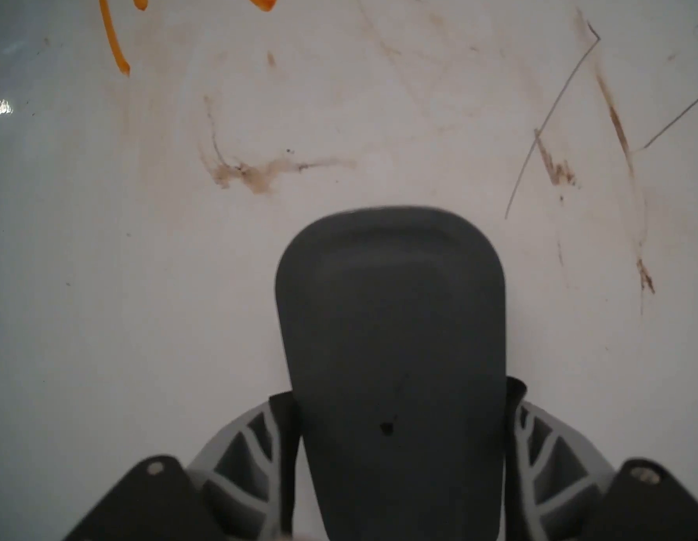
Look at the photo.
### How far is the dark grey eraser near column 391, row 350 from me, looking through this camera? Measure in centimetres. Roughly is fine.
9

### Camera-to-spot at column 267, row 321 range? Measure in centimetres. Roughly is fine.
13

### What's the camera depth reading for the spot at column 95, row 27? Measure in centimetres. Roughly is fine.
11

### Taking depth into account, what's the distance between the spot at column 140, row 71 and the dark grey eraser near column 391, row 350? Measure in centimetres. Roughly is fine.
11

